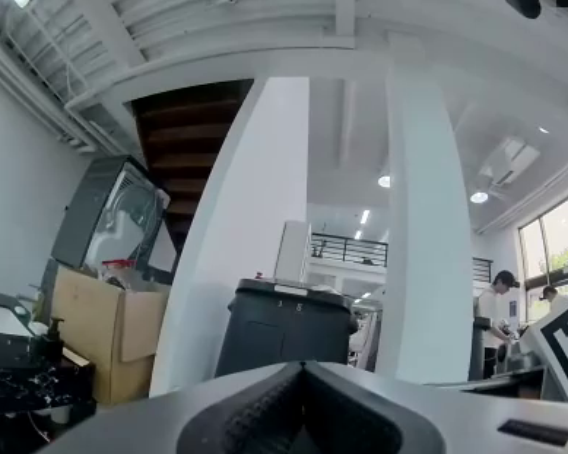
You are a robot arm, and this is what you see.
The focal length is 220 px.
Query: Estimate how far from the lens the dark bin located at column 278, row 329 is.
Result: 81.5cm
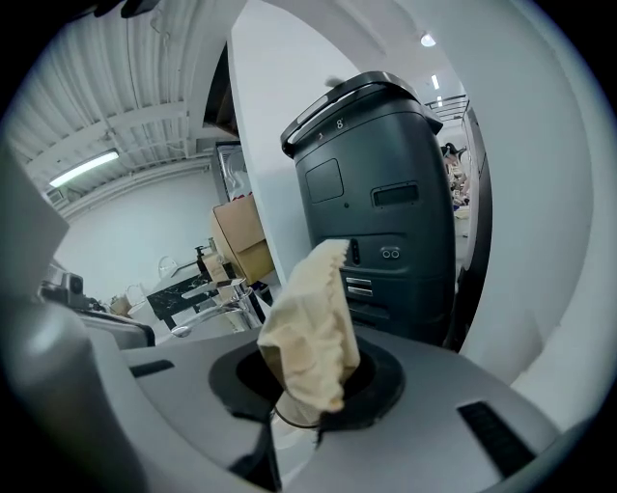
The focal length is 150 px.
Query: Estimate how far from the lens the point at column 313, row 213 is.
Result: 56.2cm
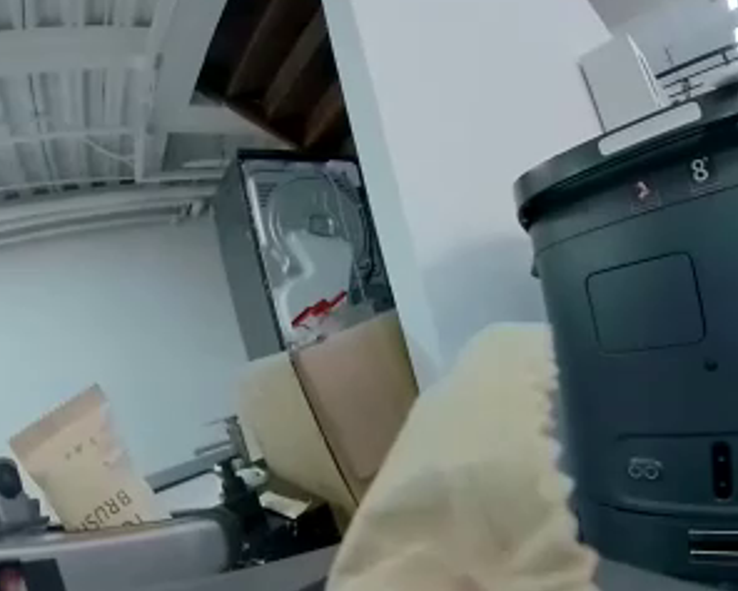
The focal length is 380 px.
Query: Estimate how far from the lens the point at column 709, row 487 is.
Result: 34.4cm
